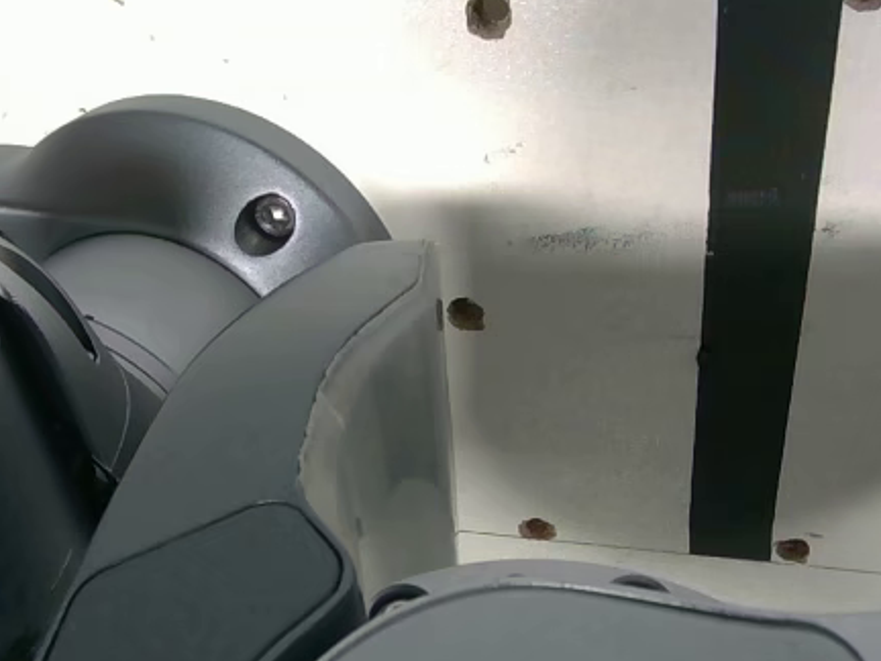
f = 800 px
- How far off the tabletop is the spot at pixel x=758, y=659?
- Its height is 4.6 inches.
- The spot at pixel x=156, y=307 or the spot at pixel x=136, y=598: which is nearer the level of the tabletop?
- It's the spot at pixel x=156, y=307.
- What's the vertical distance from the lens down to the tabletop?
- The camera is at 6.0 inches.
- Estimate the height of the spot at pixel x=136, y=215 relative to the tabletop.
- It's 0.9 inches up.
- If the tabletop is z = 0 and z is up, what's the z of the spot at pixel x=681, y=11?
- It's 0.0 inches up.
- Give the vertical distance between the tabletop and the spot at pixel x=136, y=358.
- It's 2.2 inches up.
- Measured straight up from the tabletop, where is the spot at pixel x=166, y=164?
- It's 0.6 inches up.
